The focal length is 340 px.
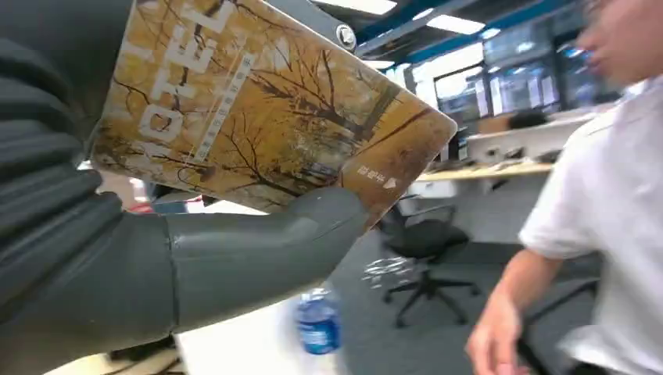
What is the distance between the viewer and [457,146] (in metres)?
4.278

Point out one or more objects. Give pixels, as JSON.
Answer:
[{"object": "card", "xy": [259, 109]}, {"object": "water bottle", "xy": [317, 322]}]
